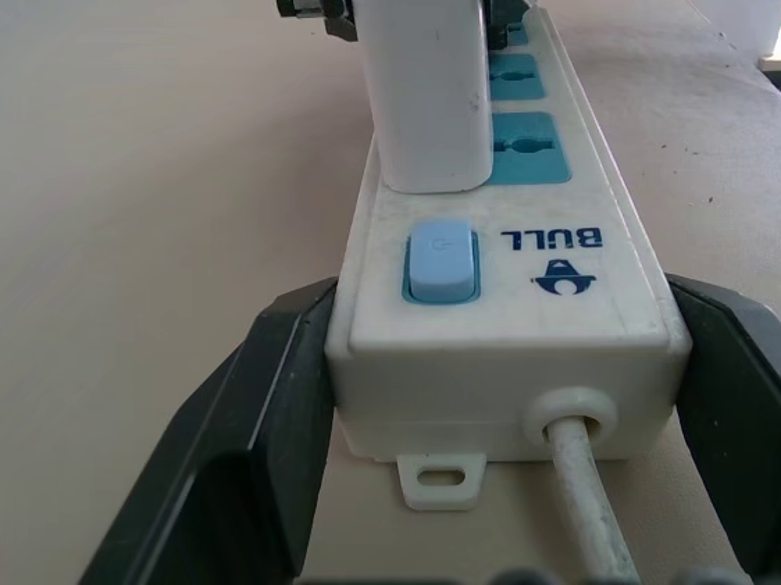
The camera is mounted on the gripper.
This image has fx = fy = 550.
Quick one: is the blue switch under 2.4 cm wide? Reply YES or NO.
YES.
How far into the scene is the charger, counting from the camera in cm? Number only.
9.6
